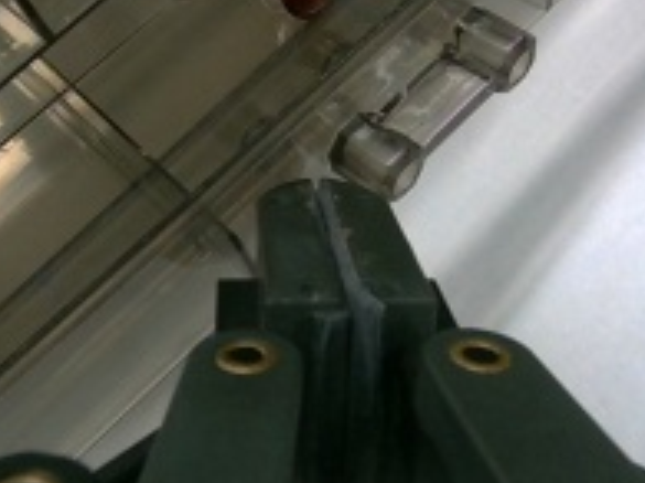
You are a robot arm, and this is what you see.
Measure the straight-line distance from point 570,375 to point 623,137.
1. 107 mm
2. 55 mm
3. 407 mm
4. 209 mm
2.
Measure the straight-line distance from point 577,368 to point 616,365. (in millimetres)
7 mm
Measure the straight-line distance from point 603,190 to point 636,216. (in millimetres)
8 mm
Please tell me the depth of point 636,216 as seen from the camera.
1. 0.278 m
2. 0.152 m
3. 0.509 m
2.
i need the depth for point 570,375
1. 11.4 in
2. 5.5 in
2.
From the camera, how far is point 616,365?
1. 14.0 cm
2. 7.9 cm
1.
